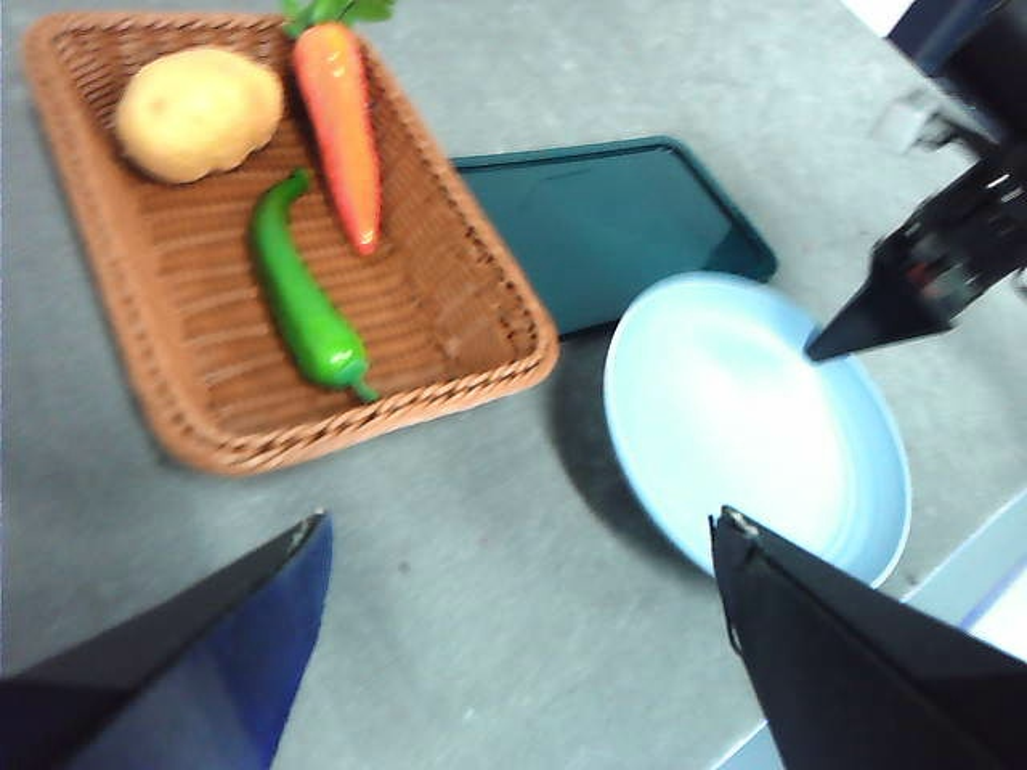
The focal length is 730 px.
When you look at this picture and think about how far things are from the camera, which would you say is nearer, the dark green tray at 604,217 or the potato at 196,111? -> The potato.
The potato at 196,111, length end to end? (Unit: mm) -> 96 millimeters.
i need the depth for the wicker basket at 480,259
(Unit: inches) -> 15.9 inches.
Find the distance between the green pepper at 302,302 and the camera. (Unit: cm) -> 36.5 centimeters.
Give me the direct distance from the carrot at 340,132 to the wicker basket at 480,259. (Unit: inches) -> 4.6 inches.
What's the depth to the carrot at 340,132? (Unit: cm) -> 43.0 centimeters.
